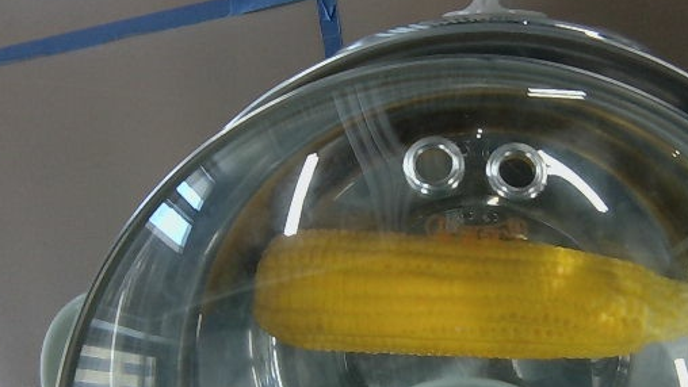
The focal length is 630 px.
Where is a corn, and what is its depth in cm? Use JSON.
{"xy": [335, 290], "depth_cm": 23.1}
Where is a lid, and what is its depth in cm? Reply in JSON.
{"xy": [416, 181], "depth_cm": 23.6}
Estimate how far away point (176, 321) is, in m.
0.209
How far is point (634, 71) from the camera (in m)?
0.179
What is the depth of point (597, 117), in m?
0.196
